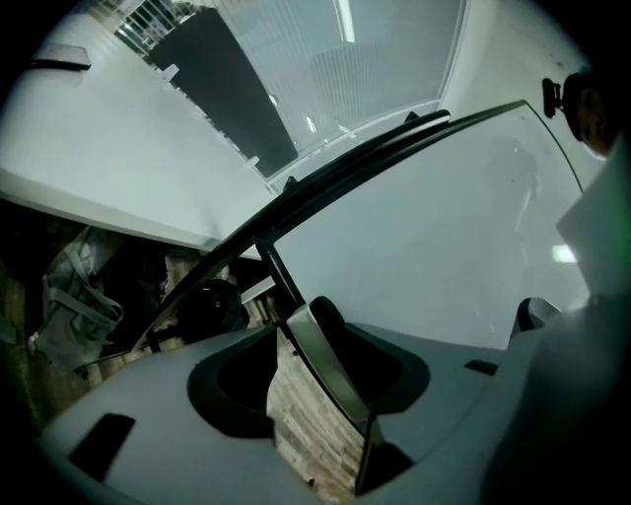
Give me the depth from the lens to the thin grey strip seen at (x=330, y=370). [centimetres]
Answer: Somewhere near 8.3 centimetres.
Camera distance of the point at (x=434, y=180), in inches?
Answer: Its depth is about 5.0 inches.
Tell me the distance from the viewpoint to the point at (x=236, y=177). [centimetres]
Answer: Close to 39.7 centimetres.
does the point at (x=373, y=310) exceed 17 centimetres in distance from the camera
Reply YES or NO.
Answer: NO.
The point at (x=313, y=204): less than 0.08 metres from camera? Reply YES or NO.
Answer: NO.
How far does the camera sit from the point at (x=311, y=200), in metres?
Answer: Estimated at 0.148 metres.
